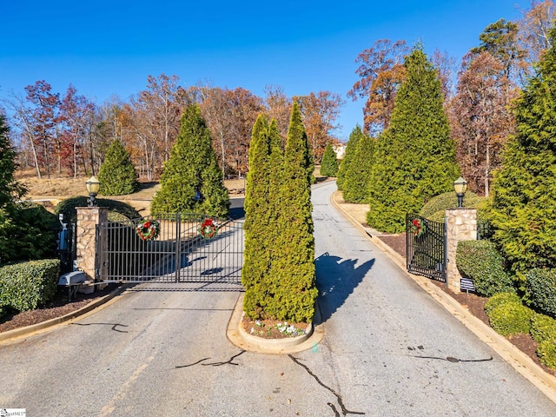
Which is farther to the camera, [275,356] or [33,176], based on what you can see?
[33,176]

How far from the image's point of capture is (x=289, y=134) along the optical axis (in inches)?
219

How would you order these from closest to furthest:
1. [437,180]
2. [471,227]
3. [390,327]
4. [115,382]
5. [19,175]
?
[115,382]
[390,327]
[471,227]
[437,180]
[19,175]

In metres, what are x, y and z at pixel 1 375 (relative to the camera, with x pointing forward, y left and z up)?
(4.14, 3.62, -2.19)

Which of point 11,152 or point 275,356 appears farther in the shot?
point 11,152

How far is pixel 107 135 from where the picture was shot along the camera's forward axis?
43219mm

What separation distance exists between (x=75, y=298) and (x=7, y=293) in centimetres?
142

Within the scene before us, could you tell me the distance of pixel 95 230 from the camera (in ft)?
24.7

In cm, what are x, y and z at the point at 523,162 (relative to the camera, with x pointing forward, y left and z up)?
(577, -447, 83)

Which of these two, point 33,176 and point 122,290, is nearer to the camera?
point 122,290

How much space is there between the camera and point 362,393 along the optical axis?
383cm

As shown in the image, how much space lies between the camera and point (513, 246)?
18.4ft

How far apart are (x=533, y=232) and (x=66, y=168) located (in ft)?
165

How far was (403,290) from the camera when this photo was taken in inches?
312

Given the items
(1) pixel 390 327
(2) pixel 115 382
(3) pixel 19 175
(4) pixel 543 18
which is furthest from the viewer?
(3) pixel 19 175

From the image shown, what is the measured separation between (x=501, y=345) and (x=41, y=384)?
663cm

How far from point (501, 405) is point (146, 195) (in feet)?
91.8

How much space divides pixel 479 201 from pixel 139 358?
10.3m

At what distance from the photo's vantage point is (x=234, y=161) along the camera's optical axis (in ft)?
142

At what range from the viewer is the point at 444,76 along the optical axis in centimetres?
2978

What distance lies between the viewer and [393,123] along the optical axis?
1493 cm

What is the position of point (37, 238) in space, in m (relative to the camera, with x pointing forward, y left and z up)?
(6.93, 5.26, -0.66)

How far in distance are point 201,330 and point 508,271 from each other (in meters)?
6.08
